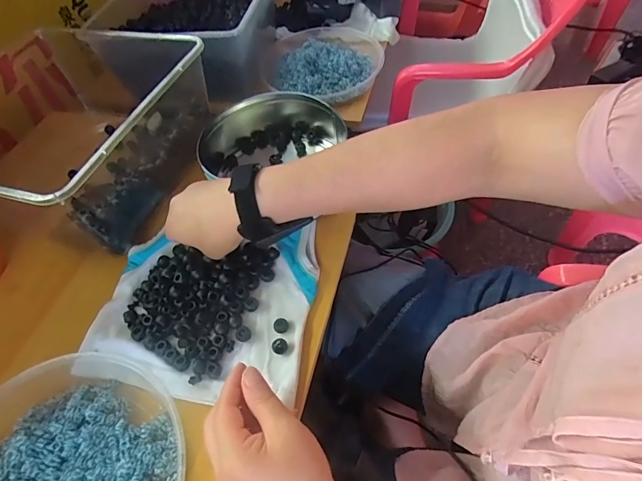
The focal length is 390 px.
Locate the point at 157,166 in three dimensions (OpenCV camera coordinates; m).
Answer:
(-0.212, -0.096, 0.512)

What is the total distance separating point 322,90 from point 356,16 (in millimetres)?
304

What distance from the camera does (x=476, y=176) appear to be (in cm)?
33.5

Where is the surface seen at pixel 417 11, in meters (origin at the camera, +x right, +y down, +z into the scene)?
(0.270, -0.639, 1.102)

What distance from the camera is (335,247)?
482mm

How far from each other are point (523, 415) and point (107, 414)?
38.4 centimetres

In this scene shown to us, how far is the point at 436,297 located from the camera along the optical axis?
0.50 metres

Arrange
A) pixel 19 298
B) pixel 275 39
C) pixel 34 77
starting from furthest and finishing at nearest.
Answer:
pixel 275 39 > pixel 34 77 > pixel 19 298

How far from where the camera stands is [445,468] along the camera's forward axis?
423mm

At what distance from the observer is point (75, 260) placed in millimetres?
516

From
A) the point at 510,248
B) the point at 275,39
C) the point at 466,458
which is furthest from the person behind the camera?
the point at 510,248

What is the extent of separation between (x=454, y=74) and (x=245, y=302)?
59.4 centimetres

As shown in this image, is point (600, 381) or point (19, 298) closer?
point (600, 381)

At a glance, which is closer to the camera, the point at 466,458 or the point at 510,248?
the point at 466,458

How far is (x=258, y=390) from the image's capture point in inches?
13.03

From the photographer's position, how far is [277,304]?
0.44 m

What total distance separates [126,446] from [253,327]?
0.508 feet

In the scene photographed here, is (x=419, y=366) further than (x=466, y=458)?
Yes

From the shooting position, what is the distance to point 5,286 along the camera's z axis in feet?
1.60

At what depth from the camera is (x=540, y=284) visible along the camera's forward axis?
49.2 cm

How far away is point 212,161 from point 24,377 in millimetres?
343

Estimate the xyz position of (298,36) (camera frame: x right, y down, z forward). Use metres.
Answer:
(-0.047, -0.424, 0.819)

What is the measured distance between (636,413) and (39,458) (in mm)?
454
